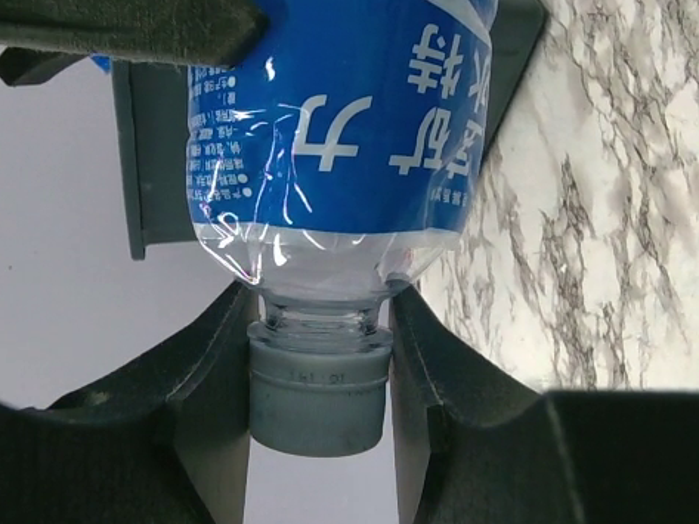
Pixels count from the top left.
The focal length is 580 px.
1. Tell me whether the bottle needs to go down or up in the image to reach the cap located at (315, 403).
down
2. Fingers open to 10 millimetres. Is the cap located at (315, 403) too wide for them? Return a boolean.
true
